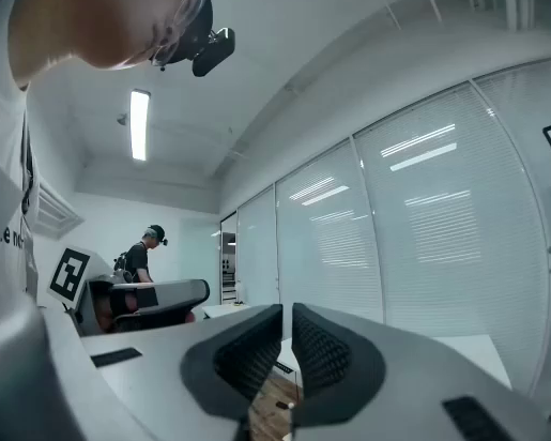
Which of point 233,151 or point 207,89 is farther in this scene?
point 233,151

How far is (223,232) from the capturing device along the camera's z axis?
3420mm

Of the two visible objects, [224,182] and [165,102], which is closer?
[165,102]

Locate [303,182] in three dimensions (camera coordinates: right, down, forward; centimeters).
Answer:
(29.2, -40.3, 166.6)

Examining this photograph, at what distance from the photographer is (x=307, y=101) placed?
5.681 ft

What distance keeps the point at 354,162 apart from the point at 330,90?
99.9 centimetres

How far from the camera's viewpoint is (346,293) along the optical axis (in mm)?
1110

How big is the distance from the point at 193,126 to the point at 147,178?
162.1cm

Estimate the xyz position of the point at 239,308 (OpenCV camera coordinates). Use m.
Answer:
(-0.481, 1.142, 1.925)

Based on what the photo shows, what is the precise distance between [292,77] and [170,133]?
2.054 m

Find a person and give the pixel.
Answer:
(142, 253)

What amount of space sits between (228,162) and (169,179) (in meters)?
1.317

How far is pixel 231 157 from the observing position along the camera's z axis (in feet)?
10.214

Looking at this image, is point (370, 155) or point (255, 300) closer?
point (370, 155)

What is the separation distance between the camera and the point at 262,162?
7.650 ft

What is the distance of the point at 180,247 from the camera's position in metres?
2.912

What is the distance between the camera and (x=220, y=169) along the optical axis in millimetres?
3501

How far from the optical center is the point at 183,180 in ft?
10.631
